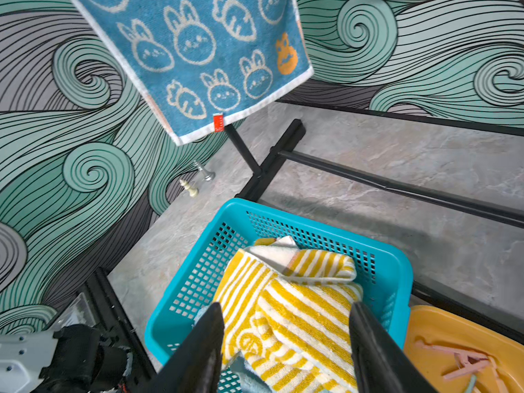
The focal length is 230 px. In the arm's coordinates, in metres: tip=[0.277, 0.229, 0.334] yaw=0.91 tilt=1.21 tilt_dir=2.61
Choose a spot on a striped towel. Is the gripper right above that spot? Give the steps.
Striped towel: at (287, 308)
Spot straight below the gripper: (364, 380)
Error right in the picture ≈ -0.063 m
Error up in the picture ≈ 0.056 m
Picture right, in the arm's axes = (cos(yaw), sin(yaw)) = (cos(0.91), sin(0.91)) = (0.614, 0.790)
Picture up, in the arm's axes = (-sin(yaw), cos(yaw)) = (-0.790, 0.614)
Move = error right · picture right + error up · picture up = -0.063 · (0.614, 0.790) + 0.056 · (-0.790, 0.614) = (-0.083, -0.015) m
Goal = tip + move = (0.277, 0.229) + (-0.083, -0.015) = (0.194, 0.214) m
Length of the move = √((-0.083)² + (-0.015)²) = 0.084 m
Lined up (within 0.02 m)? 0.084 ≥ 0.02, so no
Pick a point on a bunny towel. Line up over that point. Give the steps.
Bunny towel: at (203, 41)
Spot straight below the gripper: (364, 380)
Error right in the picture ≈ -0.100 m
Error up in the picture ≈ 0.302 m
Picture right, in the arm's axes = (cos(yaw), sin(yaw)) = (cos(0.91), sin(0.91)) = (0.614, 0.790)
Picture up, in the arm's axes = (-sin(yaw), cos(yaw)) = (-0.790, 0.614)
Move = error right · picture right + error up · picture up = -0.100 · (0.614, 0.790) + 0.302 · (-0.790, 0.614) = (-0.300, 0.106) m
Goal = tip + move = (0.277, 0.229) + (-0.300, 0.106) = (-0.023, 0.335) m
Length of the move = √((-0.300)² + 0.106²) = 0.318 m
Lined up already (within 0.02 m)? 0.318 ≥ 0.02, so no
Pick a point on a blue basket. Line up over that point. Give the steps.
Blue basket: at (245, 221)
Spot straight below the gripper: (364, 380)
Error right in the picture ≈ -0.182 m
Error up in the picture ≈ 0.245 m
Picture right, in the arm's axes = (cos(yaw), sin(yaw)) = (cos(0.91), sin(0.91)) = (0.614, 0.790)
Picture up, in the arm's axes = (-sin(yaw), cos(yaw)) = (-0.790, 0.614)
Move = error right · picture right + error up · picture up = -0.182 · (0.614, 0.790) + 0.245 · (-0.790, 0.614) = (-0.305, 0.007) m
Goal = tip + move = (0.277, 0.229) + (-0.305, 0.007) = (-0.028, 0.236) m
Length of the move = √((-0.305)² + 0.007²) = 0.305 m
Lined up already (within 0.02 m)? 0.305 ≥ 0.02, so no
